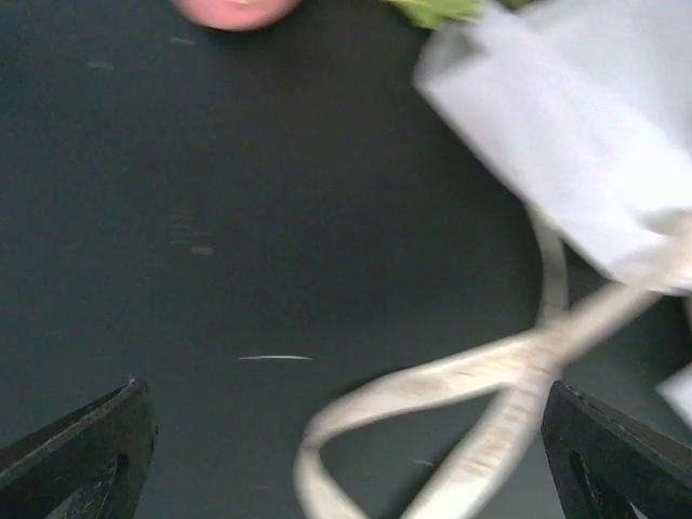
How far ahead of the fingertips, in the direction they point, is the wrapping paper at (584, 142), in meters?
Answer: About 0.164 meters
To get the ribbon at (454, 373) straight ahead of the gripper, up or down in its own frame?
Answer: Down
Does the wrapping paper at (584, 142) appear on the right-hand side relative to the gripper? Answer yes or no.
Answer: Yes
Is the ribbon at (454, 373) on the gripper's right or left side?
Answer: Right
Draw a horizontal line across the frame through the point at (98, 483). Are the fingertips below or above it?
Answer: Above
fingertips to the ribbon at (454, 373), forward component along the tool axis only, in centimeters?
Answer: About 13.5 centimeters
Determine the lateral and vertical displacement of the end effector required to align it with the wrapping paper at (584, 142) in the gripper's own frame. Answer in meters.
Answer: 0.126 meters right; 0.032 meters up
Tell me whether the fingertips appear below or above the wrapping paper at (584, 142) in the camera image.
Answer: Below
